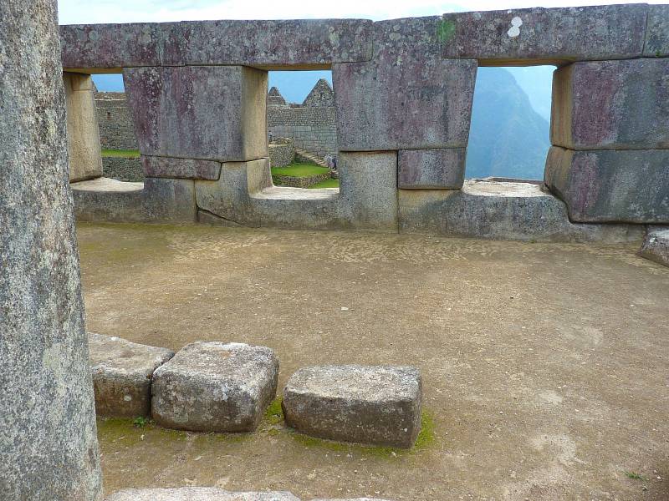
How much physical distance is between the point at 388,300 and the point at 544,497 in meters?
2.30

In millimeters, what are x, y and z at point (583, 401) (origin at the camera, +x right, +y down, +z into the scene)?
(1311, 795, 2857)

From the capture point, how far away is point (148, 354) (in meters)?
2.94

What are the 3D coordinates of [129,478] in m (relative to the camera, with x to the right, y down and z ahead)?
(-0.87, 0.97, 2.30)

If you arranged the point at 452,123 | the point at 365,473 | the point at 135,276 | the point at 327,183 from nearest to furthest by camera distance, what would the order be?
the point at 365,473 < the point at 135,276 < the point at 452,123 < the point at 327,183

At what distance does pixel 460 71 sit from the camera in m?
5.76

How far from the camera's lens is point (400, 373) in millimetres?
2732

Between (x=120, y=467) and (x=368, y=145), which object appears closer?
(x=120, y=467)

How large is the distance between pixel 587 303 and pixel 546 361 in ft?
3.91

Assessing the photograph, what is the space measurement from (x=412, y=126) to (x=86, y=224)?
14.2ft

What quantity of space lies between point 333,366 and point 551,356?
144cm

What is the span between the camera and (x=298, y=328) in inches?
150

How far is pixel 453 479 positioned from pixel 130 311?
279cm

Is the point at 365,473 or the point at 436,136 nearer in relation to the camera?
the point at 365,473

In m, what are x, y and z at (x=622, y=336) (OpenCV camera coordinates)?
(1.93, 0.58, 3.64)

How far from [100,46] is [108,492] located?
5.71m

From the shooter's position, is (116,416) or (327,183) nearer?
(116,416)

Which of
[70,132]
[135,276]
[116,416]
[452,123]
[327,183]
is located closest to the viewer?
[116,416]

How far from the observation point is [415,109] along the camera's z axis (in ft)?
19.5

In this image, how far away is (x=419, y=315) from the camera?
13.3 ft

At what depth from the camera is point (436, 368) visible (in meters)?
3.22

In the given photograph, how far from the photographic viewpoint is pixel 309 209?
257 inches

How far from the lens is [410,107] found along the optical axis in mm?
5965
